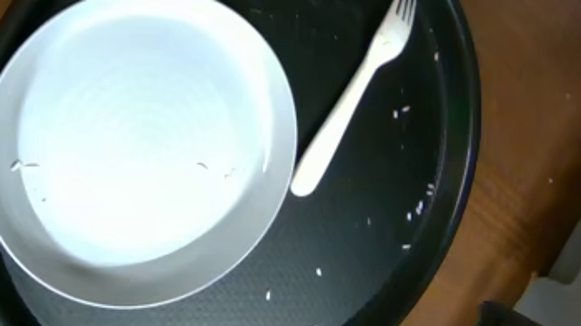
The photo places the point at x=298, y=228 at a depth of 15.5 in.
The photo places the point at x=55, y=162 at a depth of 11.4 in.
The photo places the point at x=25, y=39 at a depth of 10.1 in.
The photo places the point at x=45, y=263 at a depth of 11.6 in.
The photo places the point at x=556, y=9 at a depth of 18.9 in.
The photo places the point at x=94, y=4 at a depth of 10.7 in.
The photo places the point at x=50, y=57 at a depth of 10.6 in.
